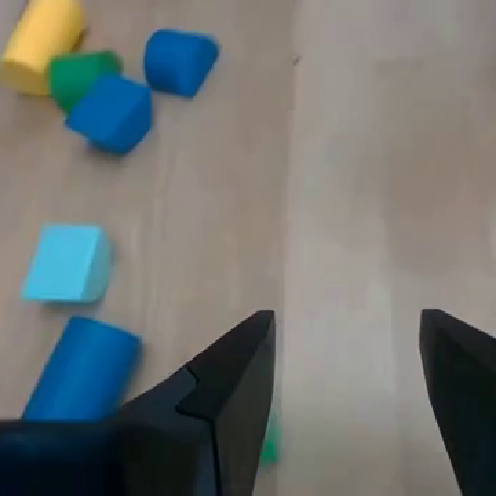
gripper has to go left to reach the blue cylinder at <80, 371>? Yes.
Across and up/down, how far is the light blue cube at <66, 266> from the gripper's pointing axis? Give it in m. The in-plane displacement from the gripper axis to the light blue cube at <66, 266> amounts to 0.117 metres to the left and 0.020 metres down.
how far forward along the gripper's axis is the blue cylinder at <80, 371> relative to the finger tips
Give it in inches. Something like 1.7 inches.
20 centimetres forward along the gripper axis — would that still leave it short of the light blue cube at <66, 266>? No.
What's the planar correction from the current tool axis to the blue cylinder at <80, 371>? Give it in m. To line the gripper up with the blue cylinder at <80, 371> in its own frame, it should move 0.095 metres to the left and 0.045 metres down.
